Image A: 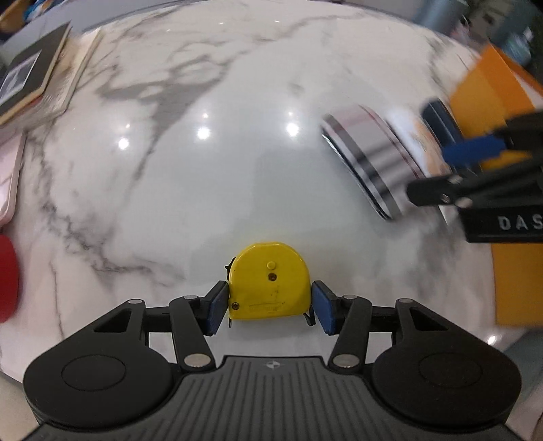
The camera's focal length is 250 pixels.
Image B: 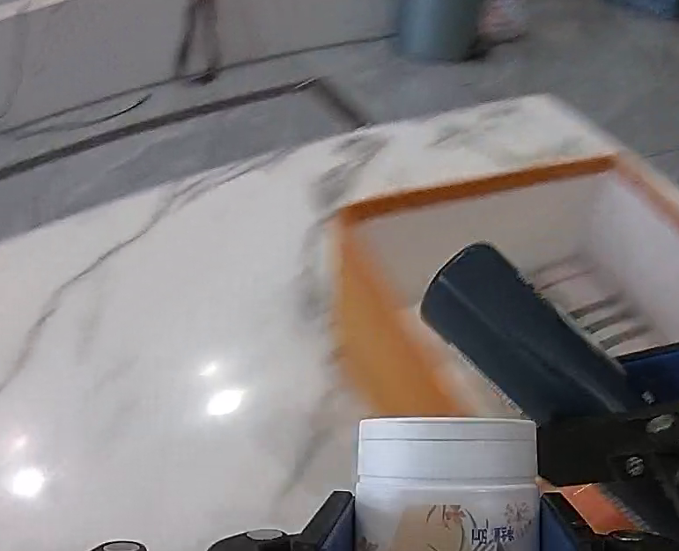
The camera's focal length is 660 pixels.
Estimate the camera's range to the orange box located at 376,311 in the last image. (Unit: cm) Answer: The orange box located at 376,311 in the last image sits about 34.2 centimeters away.
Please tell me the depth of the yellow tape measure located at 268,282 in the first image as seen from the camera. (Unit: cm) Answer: 14.4 centimeters, roughly.
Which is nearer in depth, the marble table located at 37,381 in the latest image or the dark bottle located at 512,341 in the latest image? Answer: The dark bottle is closer to the camera.
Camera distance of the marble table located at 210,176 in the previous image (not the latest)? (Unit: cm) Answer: It's about 19.8 centimeters away.
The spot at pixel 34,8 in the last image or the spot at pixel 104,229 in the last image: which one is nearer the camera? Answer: The spot at pixel 104,229 in the last image is closest.
